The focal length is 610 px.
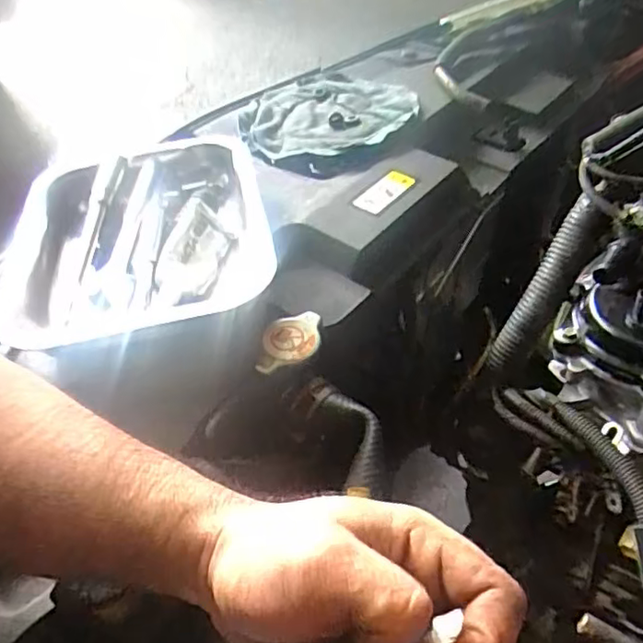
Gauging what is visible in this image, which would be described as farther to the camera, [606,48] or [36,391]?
[606,48]

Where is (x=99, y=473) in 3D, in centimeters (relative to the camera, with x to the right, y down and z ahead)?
(-9.3, 6.4, 25.7)

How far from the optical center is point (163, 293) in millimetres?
467

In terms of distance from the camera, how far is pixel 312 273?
50.5cm

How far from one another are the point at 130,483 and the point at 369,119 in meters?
0.459

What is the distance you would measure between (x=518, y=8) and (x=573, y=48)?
8.2cm

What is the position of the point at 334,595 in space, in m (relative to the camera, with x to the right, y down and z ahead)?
(0.004, 0.089, 0.199)

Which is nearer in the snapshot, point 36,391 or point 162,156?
point 36,391

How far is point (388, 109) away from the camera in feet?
1.995

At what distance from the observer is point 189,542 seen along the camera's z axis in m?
0.237

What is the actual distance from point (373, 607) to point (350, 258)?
0.336 metres

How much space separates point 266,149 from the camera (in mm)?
610

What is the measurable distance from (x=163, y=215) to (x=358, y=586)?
1.324 feet

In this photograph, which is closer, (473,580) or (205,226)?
(473,580)

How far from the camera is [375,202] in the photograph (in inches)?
20.85

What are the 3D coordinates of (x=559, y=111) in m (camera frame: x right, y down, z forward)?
(0.272, -0.240, 0.695)

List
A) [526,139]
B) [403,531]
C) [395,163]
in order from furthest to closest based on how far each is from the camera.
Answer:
1. [526,139]
2. [395,163]
3. [403,531]

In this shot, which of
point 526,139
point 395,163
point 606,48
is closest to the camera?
point 395,163

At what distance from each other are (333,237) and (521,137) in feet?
0.889

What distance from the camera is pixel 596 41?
74.2 centimetres

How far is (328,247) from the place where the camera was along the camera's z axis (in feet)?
1.670

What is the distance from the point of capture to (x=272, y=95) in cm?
65.9

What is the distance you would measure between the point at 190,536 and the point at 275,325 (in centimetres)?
20.9
